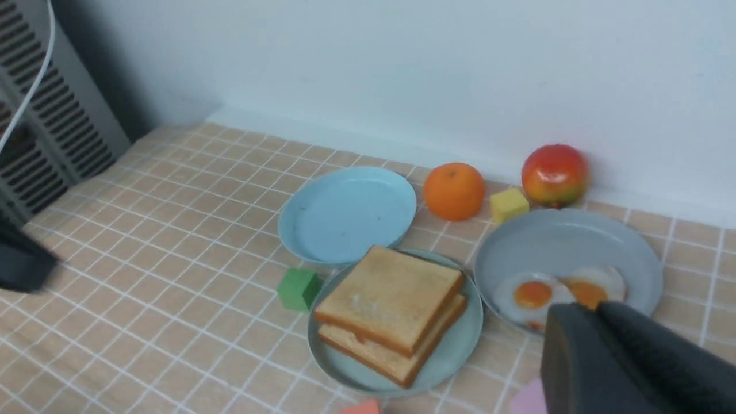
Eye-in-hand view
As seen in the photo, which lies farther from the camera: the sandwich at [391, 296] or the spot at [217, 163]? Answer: The spot at [217, 163]
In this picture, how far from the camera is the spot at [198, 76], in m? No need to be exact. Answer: 1.01 m
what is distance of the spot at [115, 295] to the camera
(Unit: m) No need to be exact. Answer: 0.68 m
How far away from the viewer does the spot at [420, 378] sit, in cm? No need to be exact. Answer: 51 cm
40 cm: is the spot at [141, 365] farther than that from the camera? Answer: Yes
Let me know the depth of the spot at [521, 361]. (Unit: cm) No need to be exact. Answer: 50 cm
